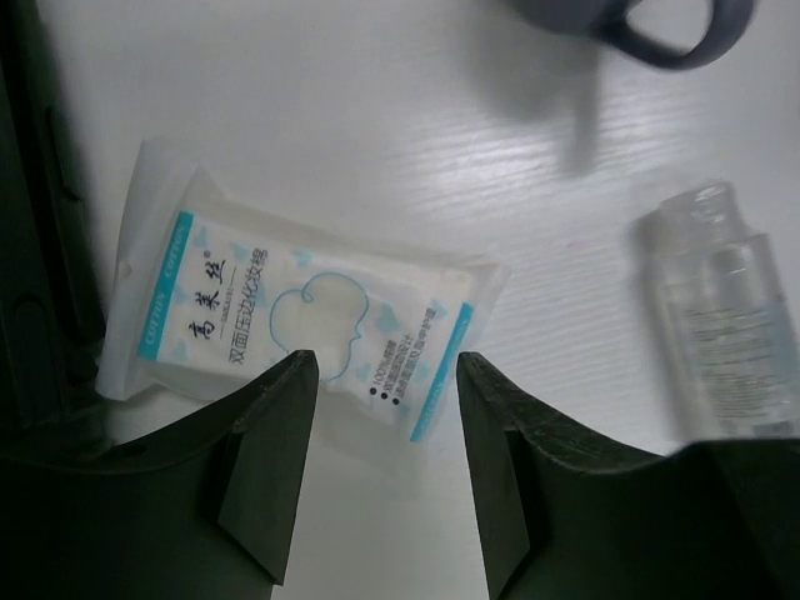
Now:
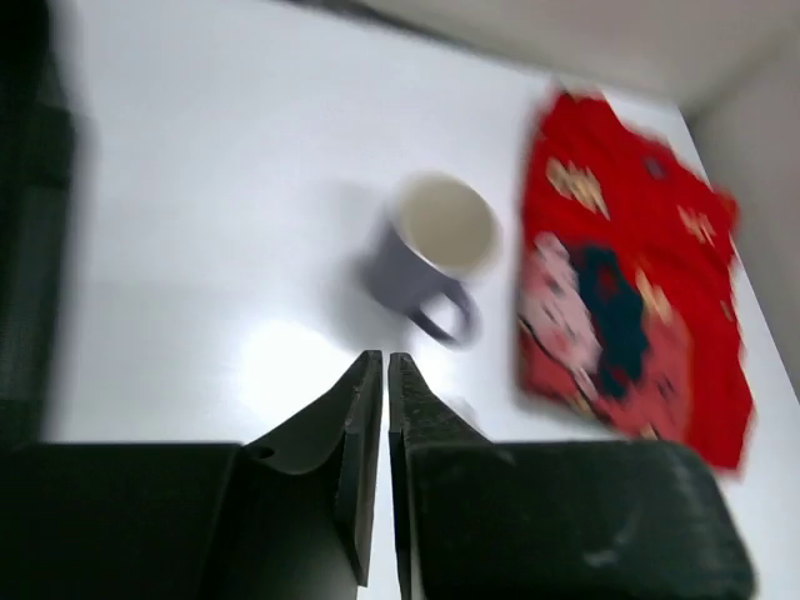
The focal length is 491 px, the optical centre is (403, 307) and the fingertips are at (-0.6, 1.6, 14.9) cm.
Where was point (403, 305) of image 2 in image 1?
[586, 19]
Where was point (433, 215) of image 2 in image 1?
out of view
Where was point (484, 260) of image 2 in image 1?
out of view
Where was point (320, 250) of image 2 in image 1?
out of view
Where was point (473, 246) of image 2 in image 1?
out of view
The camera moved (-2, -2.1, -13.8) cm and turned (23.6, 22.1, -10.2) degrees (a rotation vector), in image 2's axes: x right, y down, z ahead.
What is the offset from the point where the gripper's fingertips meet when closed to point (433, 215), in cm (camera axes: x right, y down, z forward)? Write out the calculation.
In image 1: out of view, so can't triangulate
Depth by eye ≈ 37.1 cm
Right of the camera = (x − centre x) × depth / focal length = (433 − 403) × 37.1 / 491 = 2.3 cm
Down from the camera = (y − centre y) × depth / focal length = (215 − 307) × 37.1 / 491 = -7.0 cm
Offset = (right, down, depth) − fingertips = (2.3, -7.0, 37.1) − (-0.6, 1.6, 14.9) = (2.9, -8.6, 22.2) cm
Would the fingertips close on that exact spot? no
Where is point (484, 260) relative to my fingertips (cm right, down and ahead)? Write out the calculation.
In image 1: out of view, so can't triangulate
Depth by eye ≈ 34.2 cm
Right of the camera = (x − centre x) × depth / focal length = (484 − 403) × 34.2 / 491 = 5.6 cm
Down from the camera = (y − centre y) × depth / focal length = (260 − 307) × 34.2 / 491 = -3.3 cm
Offset = (right, down, depth) − fingertips = (5.6, -3.3, 34.2) − (-0.6, 1.6, 14.9) = (6.2, -4.9, 19.3) cm
Would the fingertips close on that exact spot? no
